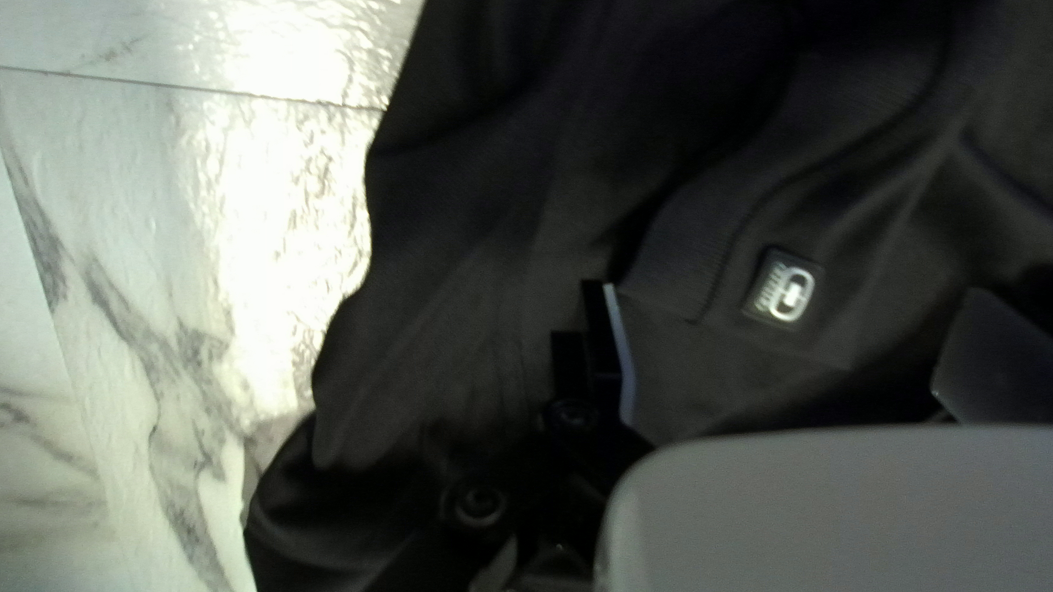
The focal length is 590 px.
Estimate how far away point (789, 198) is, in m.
0.17
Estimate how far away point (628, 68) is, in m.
0.16
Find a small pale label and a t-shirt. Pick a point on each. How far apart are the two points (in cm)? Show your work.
Small pale label: pixel (785, 288), depth ~ 18.3 cm
T-shirt: pixel (459, 264), depth ~ 18.5 cm
Offset across the image ~ 10.1 cm
Depth offset = 18.5 - 18.3 = 0.2 cm
Distance = sqrt(offset across the image**2 + depth offset**2) = sqrt(10.1**2 + 0.2**2) = 10.1 cm
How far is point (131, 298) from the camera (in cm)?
19.9
